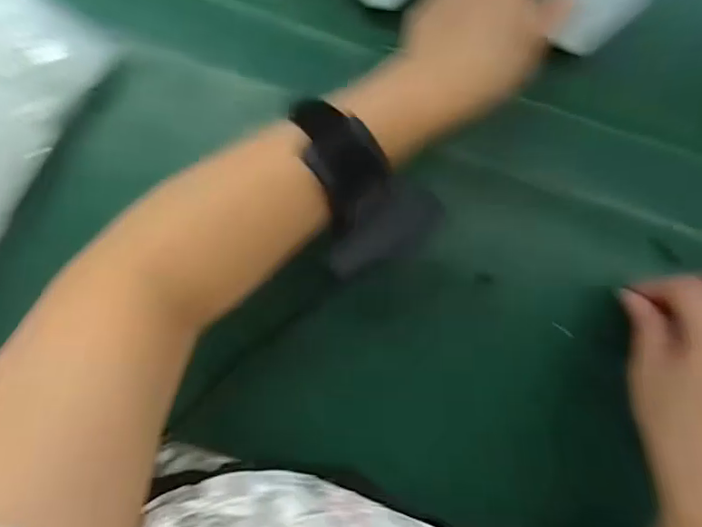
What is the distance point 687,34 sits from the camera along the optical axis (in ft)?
3.96

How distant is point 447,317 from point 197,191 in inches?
9.60

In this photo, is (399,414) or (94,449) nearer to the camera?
(94,449)

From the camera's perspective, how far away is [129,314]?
0.759 feet

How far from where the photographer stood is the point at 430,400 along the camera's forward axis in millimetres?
422

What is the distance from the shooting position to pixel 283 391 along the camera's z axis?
0.46m

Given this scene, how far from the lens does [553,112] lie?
438 mm

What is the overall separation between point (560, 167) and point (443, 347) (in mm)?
178

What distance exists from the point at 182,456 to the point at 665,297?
33.1cm

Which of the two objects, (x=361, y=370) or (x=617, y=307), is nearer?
(x=617, y=307)

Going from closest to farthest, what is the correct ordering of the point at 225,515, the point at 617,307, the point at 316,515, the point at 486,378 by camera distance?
1. the point at 225,515
2. the point at 316,515
3. the point at 617,307
4. the point at 486,378

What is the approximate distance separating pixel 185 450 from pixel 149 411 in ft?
0.55

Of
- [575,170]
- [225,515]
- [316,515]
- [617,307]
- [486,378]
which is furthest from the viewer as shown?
[575,170]

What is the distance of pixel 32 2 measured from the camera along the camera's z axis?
0.33 meters

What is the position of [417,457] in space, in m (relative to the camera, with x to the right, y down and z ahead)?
(0.049, 0.146, 0.418)

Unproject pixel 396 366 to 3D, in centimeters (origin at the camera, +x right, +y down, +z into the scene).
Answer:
(3.6, 8.3, 44.1)

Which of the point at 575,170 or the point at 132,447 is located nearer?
the point at 132,447

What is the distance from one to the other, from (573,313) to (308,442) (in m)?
0.23

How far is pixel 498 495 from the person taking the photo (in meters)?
0.38

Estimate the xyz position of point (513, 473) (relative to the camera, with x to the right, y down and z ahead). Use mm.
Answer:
(110, 143, 379)

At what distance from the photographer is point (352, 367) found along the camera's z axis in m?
0.45

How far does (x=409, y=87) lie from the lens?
0.28m

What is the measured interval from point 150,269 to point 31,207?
165mm
